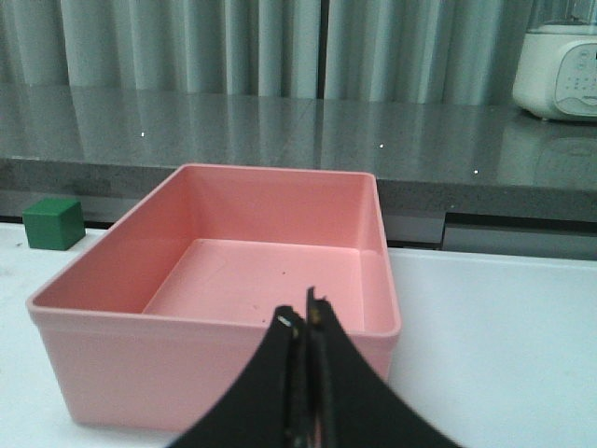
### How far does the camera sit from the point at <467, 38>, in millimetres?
1111 mm

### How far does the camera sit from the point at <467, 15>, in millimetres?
1091 mm

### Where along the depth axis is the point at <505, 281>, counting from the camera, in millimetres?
537 mm

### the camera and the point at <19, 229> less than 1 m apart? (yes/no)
Yes

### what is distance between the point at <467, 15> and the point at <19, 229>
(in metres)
1.030 m

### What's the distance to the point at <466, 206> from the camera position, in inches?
22.9 in

